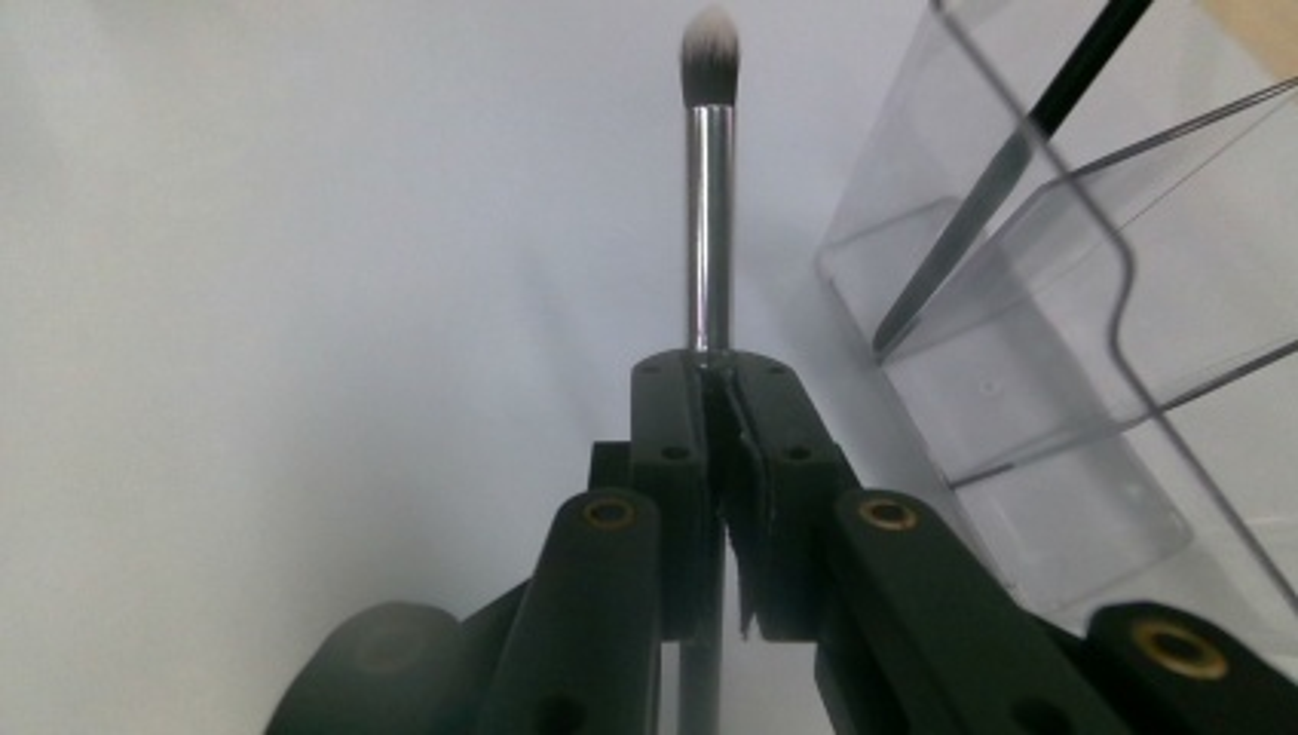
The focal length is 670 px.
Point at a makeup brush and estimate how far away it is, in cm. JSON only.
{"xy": [708, 44], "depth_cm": 7.6}
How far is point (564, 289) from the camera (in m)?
0.213
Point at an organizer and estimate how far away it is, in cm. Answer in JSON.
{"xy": [1094, 372], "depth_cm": 18.7}
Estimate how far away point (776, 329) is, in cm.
20.8
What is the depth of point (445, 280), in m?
0.214
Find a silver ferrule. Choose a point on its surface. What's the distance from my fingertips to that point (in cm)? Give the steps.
Where the fingertips would meet: pixel (700, 404), depth ≈ 11.2 cm
Silver ferrule: pixel (708, 130), depth ≈ 7.8 cm
Ahead = object depth − fingertip depth = 7.8 − 11.2 = -3.4 cm
Right of the fingertips ≈ -0.2 cm
Down from the fingertips ≈ -3.4 cm
Total distance = √(ahead² + right² + down²) = √((-3.4)² + (-0.2)² + (-3.4)²) = 4.8 cm
